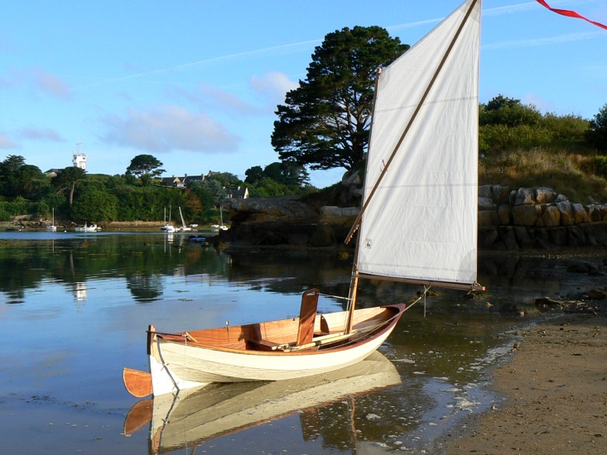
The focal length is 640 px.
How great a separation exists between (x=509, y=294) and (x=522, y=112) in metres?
37.7

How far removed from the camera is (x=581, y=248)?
39412 mm

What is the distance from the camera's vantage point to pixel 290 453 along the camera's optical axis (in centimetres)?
988

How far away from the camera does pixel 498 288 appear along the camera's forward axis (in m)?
28.2

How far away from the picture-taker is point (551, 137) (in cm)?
5381

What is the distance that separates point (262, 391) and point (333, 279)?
21696 millimetres

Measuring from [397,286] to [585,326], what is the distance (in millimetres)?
14050

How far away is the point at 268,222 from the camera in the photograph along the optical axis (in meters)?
64.5

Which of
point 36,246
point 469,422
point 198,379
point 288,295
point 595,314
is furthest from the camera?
point 36,246

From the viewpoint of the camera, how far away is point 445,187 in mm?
14781

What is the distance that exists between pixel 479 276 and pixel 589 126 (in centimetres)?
2755

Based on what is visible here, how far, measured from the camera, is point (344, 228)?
55163mm

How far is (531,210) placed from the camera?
140 ft

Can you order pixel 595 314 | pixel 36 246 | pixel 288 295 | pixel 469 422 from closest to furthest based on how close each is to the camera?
pixel 469 422, pixel 595 314, pixel 288 295, pixel 36 246

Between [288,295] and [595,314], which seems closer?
[595,314]

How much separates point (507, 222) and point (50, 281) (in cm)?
2942

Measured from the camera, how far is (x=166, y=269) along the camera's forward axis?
44.1m

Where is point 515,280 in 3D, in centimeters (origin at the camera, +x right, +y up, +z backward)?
(1022, -254, -3078)

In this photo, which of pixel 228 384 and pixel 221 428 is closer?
pixel 221 428

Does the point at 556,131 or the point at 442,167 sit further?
the point at 556,131

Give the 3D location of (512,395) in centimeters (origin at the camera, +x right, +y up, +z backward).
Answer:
(406, -327, -1240)

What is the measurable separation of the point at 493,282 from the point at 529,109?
35387 millimetres

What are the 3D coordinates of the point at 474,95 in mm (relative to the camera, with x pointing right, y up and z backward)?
(3862, 2975, -14445)
